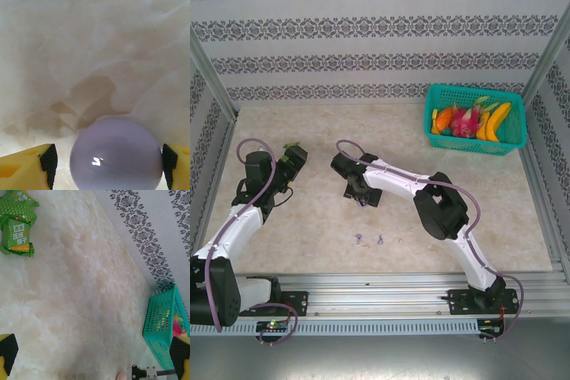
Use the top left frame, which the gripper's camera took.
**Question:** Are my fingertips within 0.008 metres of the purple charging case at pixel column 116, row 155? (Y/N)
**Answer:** N.

